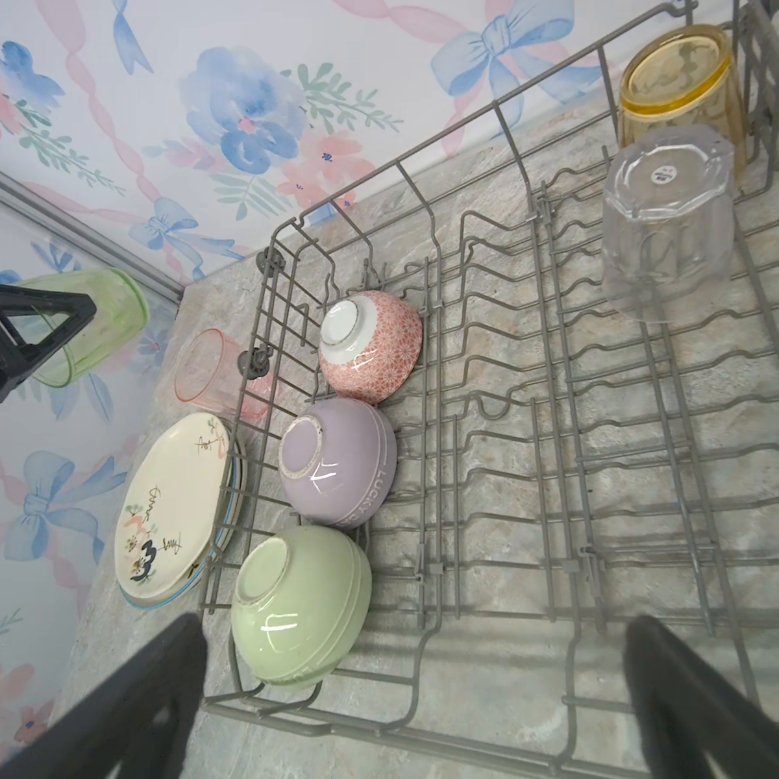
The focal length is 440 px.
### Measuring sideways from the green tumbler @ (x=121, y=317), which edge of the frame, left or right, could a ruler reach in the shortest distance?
left

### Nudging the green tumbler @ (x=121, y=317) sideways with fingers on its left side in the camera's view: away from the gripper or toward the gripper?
toward the gripper

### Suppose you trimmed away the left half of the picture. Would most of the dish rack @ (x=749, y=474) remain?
yes

